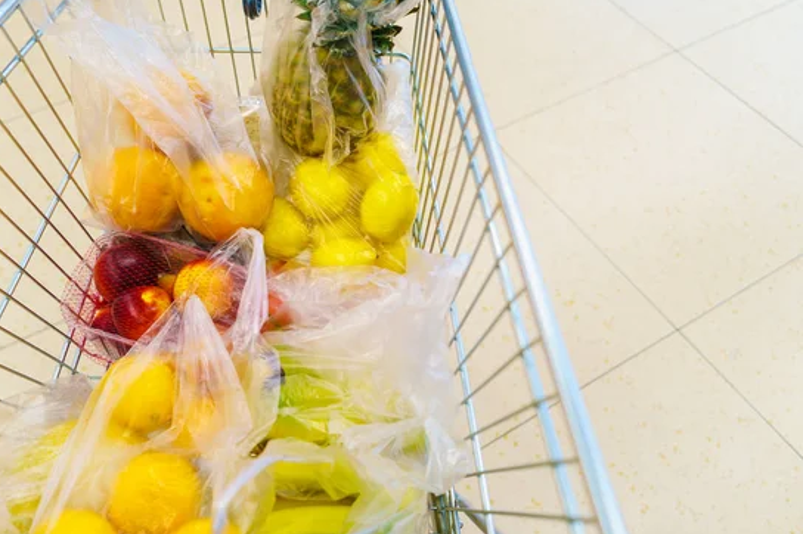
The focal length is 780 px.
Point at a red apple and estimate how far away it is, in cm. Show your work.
Position in the image: (124, 269)
Edge pixels: (95, 279), (157, 257)
Size in the image = √((157 - 95)² + (279 - 257)²) = 66 px
True size ≈ 6.2 cm
Depth = focal length · true size / size in the image = 780 · 6.2 / 66 = 73.3 cm
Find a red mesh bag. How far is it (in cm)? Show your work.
Position in the image: (151, 289)
Edge pixels: (62, 301), (272, 292)
Size in the image = √((272 - 62)² + (301 - 292)²) = 210 px
True size ≈ 19.6 cm
Depth = focal length · true size / size in the image = 780 · 19.6 / 210 = 72.8 cm
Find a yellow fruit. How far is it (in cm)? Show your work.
Position in the image: (226, 195)
Edge pixels: (182, 214), (269, 177)
Size in the image = √((269 - 182)² + (214 - 177)²) = 95 px
True size ≈ 8.8 cm
Depth = focal length · true size / size in the image = 780 · 8.8 / 95 = 72.3 cm
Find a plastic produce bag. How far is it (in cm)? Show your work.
Position in the image: (350, 195)
Edge pixels: (300, 260), (408, 67)
Size in the image = √((408 - 300)² + (260 - 67)²) = 221 px
True size ≈ 21.3 cm
Depth = focal length · true size / size in the image = 780 · 21.3 / 221 = 75.2 cm
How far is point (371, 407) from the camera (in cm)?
63.0
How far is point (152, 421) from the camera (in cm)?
62.0
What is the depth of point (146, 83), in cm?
69.0
